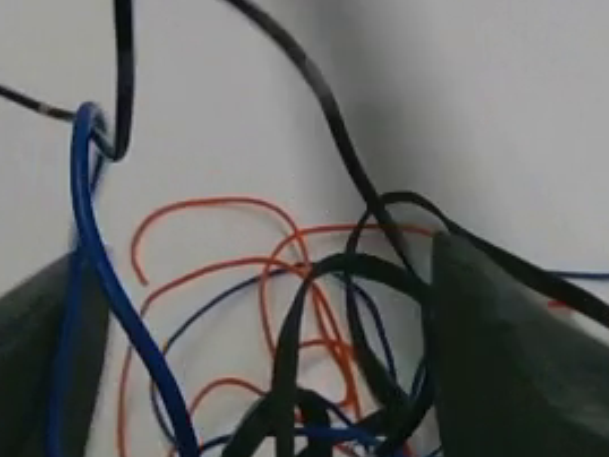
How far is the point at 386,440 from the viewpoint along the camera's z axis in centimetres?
26.1

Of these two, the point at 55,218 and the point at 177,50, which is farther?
the point at 177,50

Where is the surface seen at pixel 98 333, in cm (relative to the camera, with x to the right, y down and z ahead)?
(-3.1, 1.6, 13.7)

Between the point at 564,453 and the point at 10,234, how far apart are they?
27.5 centimetres

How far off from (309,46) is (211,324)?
0.417 feet

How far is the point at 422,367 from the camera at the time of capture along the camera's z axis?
273 millimetres

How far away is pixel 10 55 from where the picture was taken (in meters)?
0.37

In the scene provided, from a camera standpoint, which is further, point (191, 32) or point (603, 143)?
point (191, 32)

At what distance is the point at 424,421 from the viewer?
264 mm

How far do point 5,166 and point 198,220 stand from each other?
0.267 ft

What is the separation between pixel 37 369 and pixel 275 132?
0.763 feet

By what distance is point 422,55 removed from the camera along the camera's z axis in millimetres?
347

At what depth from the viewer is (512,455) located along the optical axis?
92 millimetres

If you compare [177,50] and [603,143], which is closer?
[603,143]

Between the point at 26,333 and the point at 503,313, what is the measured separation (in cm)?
5.6

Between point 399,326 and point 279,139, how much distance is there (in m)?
0.09

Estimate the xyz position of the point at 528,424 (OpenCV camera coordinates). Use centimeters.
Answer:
(2.1, 1.8, 8.5)

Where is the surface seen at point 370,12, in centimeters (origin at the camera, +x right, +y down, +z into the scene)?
(2.7, -9.0, 36.5)

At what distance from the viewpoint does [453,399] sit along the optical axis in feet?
0.42

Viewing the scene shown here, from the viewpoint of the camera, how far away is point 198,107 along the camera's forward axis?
0.34 metres

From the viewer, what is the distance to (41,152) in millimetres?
338
